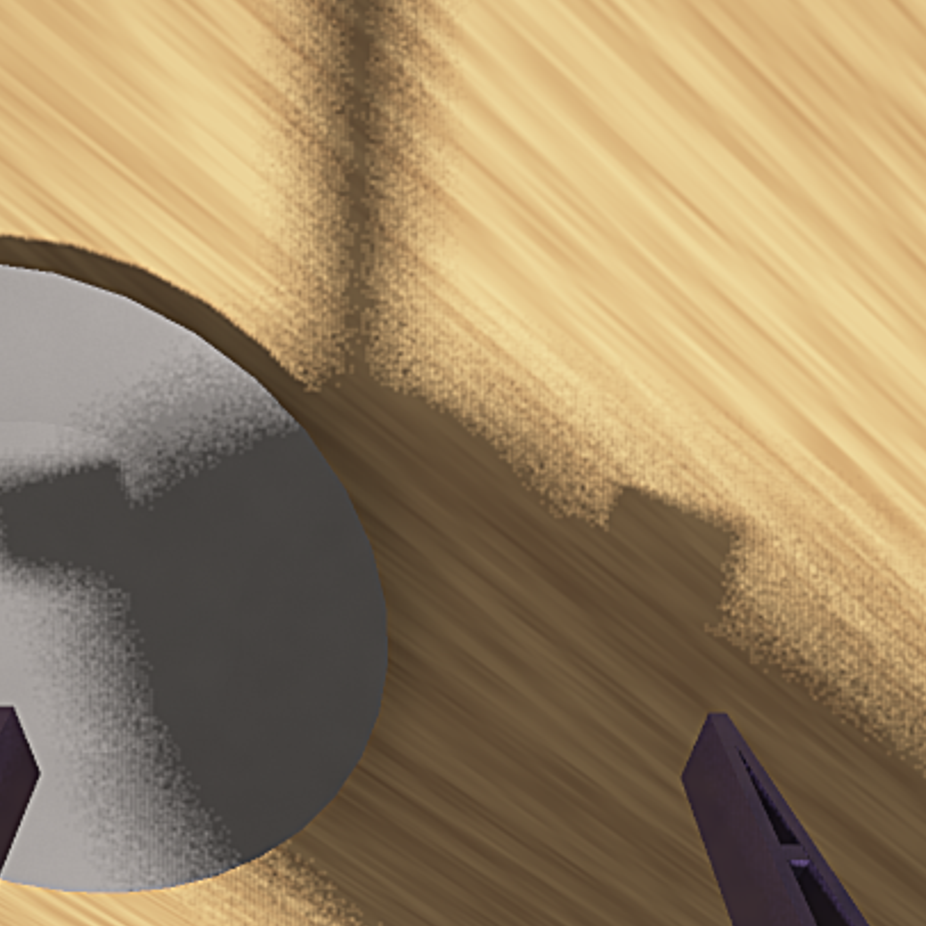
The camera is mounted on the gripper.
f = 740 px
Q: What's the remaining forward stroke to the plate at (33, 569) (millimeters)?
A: Around 63 millimeters forward.
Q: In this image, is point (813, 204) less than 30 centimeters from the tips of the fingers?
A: Yes.
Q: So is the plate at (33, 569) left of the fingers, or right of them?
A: Left, I think.
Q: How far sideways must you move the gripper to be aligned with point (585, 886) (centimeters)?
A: My estimate is 5.7 centimeters right.
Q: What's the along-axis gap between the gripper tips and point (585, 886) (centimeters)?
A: 3.3 centimeters more.
